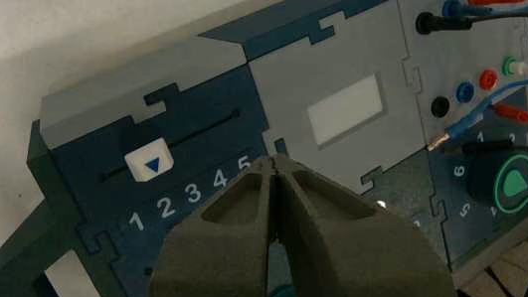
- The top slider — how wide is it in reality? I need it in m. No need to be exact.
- 0.02 m
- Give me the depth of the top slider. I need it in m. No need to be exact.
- 0.20 m
